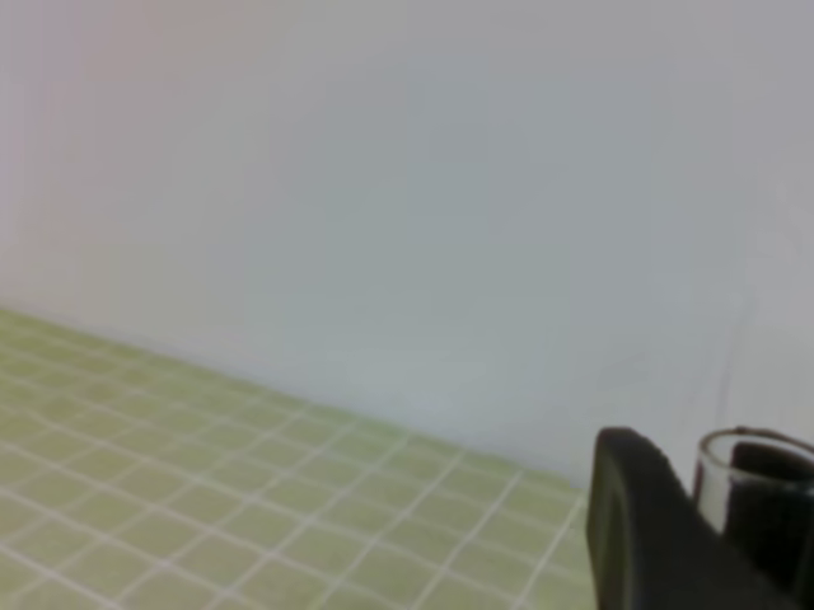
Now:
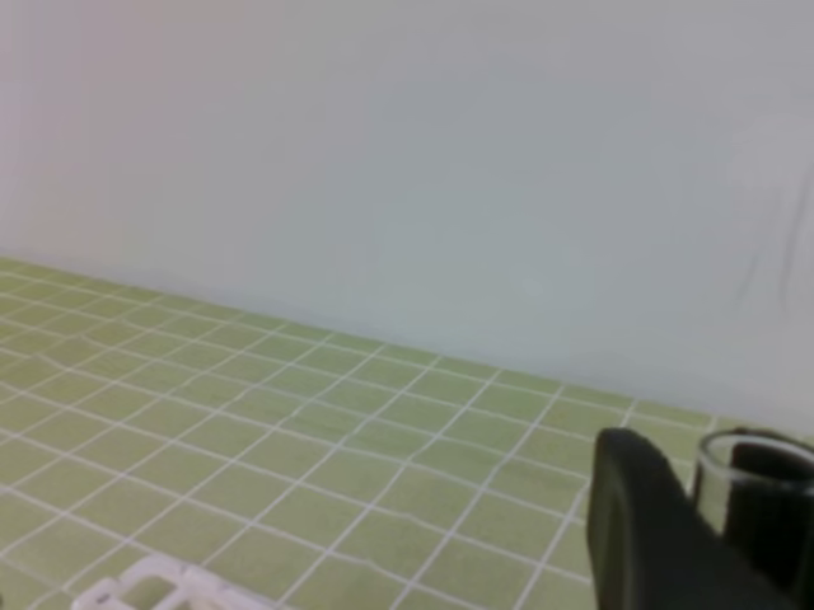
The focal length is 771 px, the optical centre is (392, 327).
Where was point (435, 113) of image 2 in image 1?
[416, 215]
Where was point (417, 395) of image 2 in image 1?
[385, 471]
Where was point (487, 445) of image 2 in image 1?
[447, 525]
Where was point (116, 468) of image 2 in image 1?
[102, 531]
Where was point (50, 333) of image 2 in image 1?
[39, 388]
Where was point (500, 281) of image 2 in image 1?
[467, 368]
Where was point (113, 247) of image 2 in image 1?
[103, 304]
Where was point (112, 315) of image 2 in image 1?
[99, 373]
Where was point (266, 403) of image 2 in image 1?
[244, 472]
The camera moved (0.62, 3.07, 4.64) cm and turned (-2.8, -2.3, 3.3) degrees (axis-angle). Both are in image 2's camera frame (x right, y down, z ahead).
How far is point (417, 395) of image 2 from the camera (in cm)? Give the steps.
In image 1: (385, 471)
Lens distortion: small
Without the rotation = (385, 471) rotated by (2.8, 2.3, -3.3) degrees = (423, 432)
Disparity in y = 432 - 395 = 37 px
Pixels from centre = 432 - 327 = 105 px
Depth = (focal length · move down - pixels from centre · move ahead) / disparity = (771 · 3.07 - 105 · 4.64) / 37 = (2366.97 - 487.2) / 37 = 1879.77 / 37 = 50.8 cm
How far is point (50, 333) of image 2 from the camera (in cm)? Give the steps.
In image 1: (39, 388)
Lens distortion: small
Without the rotation = (39, 388) rotated by (2.8, 2.3, -3.3) degrees = (80, 368)
Disparity in y = 368 - 333 = 35 px
Pixels from centre = 368 - 327 = 41 px
Depth = (focal length · move down - pixels from centre · move ahead) / disparity = (771 · 3.07 - 41 · 4.64) / 35 = (2366.97 - 190.24) / 35 = 2176.73 / 35 = 62.2 cm
